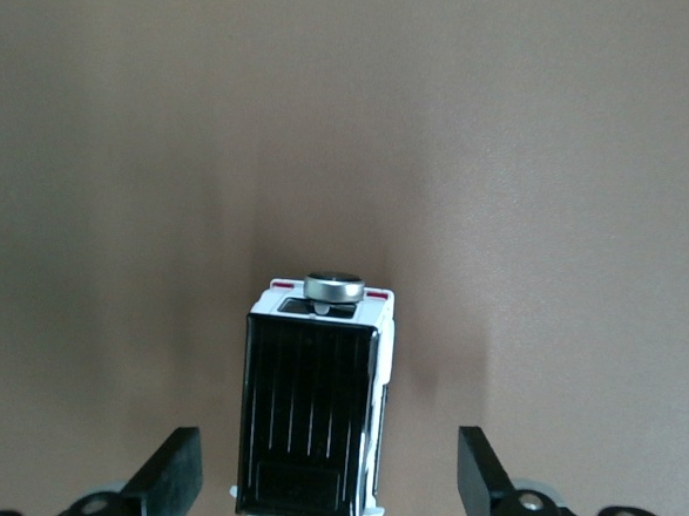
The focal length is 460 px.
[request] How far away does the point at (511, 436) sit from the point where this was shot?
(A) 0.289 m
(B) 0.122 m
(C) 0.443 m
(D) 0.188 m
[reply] D
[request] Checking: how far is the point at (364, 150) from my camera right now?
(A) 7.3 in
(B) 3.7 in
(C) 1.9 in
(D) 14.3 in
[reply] A
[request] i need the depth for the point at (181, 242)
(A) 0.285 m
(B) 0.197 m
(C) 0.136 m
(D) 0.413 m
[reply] B
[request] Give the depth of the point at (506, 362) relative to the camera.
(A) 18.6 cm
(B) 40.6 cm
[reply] A
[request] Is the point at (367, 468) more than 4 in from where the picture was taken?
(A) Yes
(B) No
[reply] A
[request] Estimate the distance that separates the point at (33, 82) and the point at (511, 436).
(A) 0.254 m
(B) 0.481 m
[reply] A
